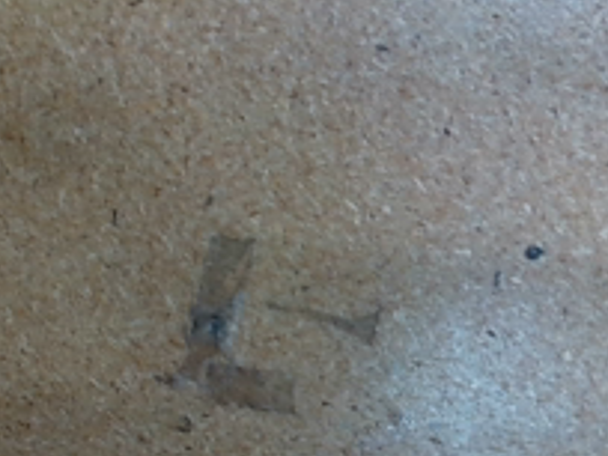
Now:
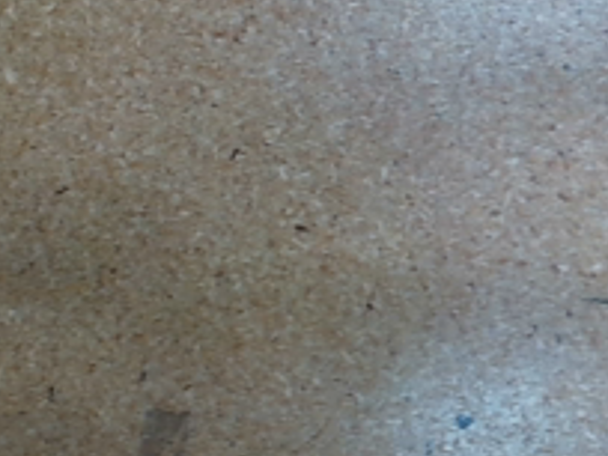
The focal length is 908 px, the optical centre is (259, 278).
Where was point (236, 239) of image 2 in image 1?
[314, 59]
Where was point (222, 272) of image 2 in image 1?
[297, 93]
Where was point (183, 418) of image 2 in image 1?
[248, 245]
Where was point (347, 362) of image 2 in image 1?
[419, 189]
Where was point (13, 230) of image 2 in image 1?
[82, 43]
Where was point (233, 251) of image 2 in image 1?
[310, 72]
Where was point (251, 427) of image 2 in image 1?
[317, 256]
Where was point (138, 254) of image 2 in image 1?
[211, 73]
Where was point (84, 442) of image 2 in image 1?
[146, 268]
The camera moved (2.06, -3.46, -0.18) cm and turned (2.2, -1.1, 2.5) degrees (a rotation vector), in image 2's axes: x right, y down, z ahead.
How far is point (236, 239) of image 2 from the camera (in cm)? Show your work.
In image 1: (314, 59)
Lens distortion: small
Corrected for the turn = (314, 59) rotated by (-2.2, 1.1, -2.5) degrees = (322, 93)
Shift in y = 93 - 239 = -146 px
Pixels from centre = 93 - 278 = -185 px
Depth = (focal length * move down - pixels from centre * move ahead) / shift = (908 * (-3.46) - (-185) * (-0.18)) / (-146) = (-3141.68 - 33.3) / (-146) = -3174.98 / (-146) = 21.7 cm
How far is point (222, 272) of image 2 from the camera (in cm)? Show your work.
In image 1: (297, 93)
Lens distortion: small
Corrected for the turn = (297, 93) rotated by (-2.2, 1.1, -2.5) degrees = (307, 127)
Shift in y = 127 - 272 = -145 px
Pixels from centre = 127 - 278 = -151 px
Depth = (focal length * move down - pixels from centre * move ahead) / shift = (908 * (-3.46) - (-151) * (-0.18)) / (-145) = (-3141.68 - 27.18) / (-145) = -3168.86 / (-145) = 21.9 cm
